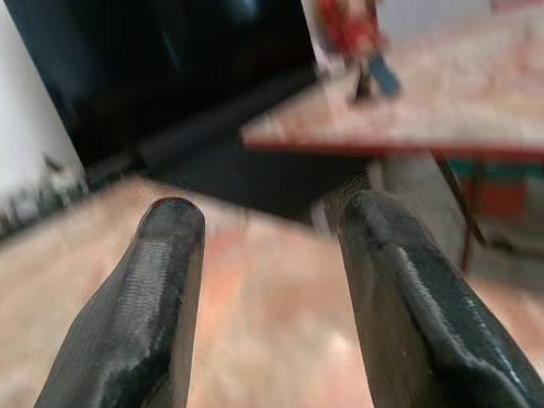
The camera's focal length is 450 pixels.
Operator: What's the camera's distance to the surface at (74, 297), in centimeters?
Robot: Approx. 48.3 cm
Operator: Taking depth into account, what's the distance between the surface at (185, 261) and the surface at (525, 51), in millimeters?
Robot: Approx. 917 mm
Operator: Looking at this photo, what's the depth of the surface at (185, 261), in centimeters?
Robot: Approx. 7.3 cm
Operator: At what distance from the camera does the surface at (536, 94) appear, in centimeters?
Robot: Approx. 61.5 cm
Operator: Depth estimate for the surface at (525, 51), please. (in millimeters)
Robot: Approx. 805 mm
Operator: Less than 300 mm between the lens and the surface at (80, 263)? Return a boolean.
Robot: False
